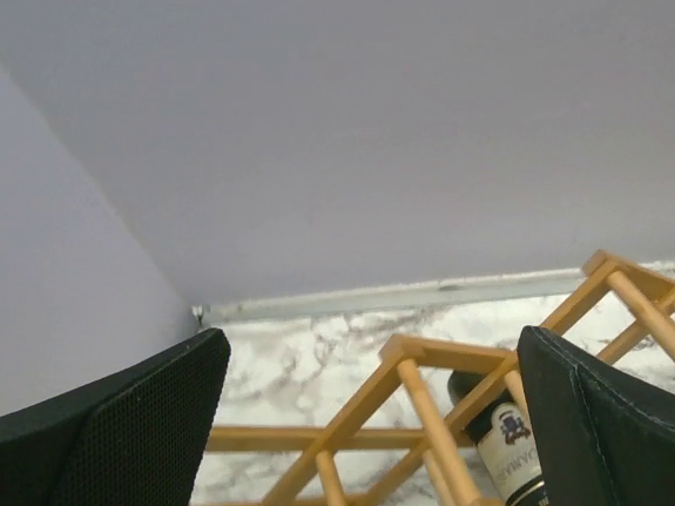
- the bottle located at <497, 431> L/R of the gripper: Right
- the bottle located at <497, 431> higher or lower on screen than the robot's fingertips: Lower
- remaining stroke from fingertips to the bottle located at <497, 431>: 3 inches
